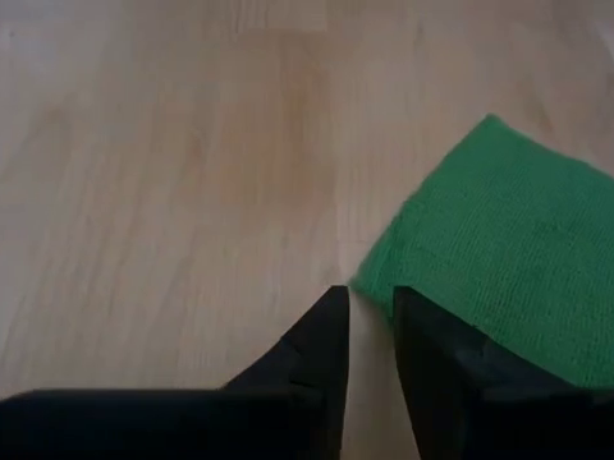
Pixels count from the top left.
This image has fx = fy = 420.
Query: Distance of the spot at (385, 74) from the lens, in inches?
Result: Maybe 6.4 in.
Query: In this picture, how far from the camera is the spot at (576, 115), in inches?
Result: 6.2 in, roughly.
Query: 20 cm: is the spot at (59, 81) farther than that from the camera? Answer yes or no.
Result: no
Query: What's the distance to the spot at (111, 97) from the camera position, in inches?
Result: Looks like 5.8 in.
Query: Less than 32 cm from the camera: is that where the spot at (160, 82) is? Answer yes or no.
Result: yes
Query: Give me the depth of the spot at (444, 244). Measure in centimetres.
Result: Depth: 12.6 cm.
